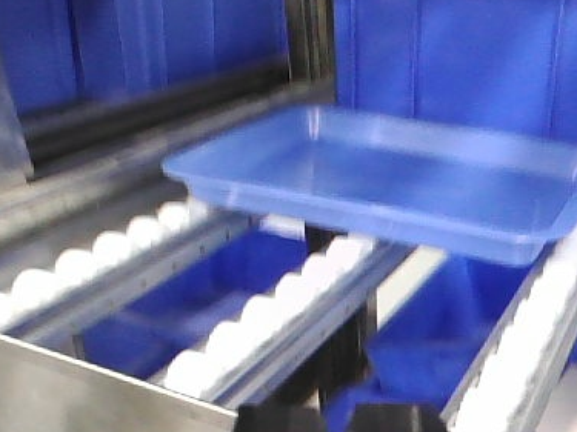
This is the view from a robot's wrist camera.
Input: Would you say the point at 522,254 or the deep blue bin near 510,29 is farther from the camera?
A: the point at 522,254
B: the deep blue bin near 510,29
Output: B
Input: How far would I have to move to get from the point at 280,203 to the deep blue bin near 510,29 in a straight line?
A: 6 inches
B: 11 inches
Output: B
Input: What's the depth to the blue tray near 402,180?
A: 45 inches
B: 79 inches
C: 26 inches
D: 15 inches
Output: C
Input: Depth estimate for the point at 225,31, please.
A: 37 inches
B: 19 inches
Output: A
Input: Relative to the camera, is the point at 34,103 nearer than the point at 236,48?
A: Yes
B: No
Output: A
